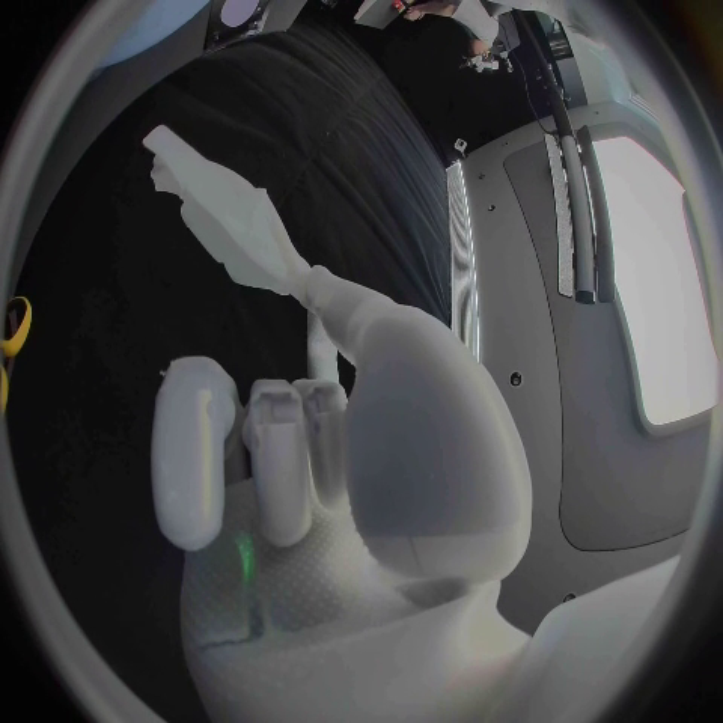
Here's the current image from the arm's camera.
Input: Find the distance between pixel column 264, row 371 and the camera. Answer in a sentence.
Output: Along the camera's viewing axis, pixel column 264, row 371 is 21.5 inches out.
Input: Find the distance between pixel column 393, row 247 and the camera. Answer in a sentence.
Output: Along the camera's viewing axis, pixel column 393, row 247 is 42.5 inches out.
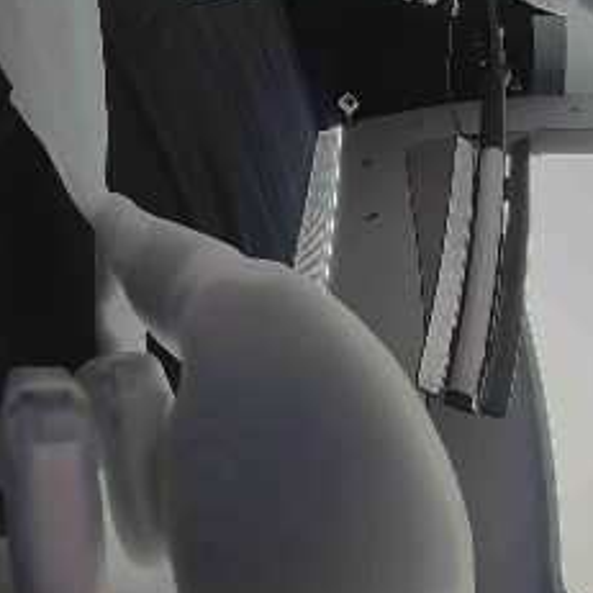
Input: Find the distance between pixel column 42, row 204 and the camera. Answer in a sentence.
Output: Along the camera's viewing axis, pixel column 42, row 204 is 22.1 inches out.
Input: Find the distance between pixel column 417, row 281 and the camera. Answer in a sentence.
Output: Along the camera's viewing axis, pixel column 417, row 281 is 71.5 inches out.
